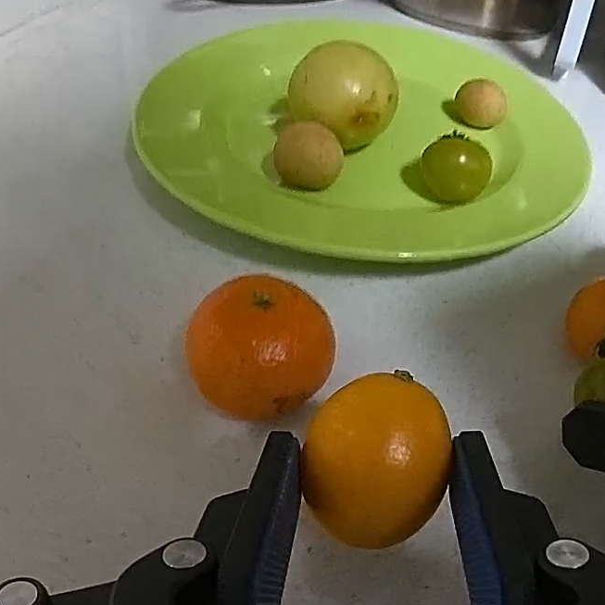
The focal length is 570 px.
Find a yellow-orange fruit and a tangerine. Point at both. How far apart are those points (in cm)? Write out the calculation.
Yellow-orange fruit: pixel (377, 462), depth ~ 10.7 cm
Tangerine: pixel (258, 346), depth ~ 14.5 cm
Offset across the image ~ 3.6 cm
Depth offset = 14.5 - 10.7 = 3.8 cm
Total distance = sqrt(offset across the image**2 + depth offset**2) = sqrt(3.6**2 + 3.8**2) = 5.2 cm
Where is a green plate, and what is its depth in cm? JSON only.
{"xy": [196, 175], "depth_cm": 21.3}
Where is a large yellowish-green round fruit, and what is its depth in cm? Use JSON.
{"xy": [342, 94], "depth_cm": 22.7}
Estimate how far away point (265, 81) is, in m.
0.295
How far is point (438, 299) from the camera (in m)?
0.208
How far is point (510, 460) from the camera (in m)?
0.166
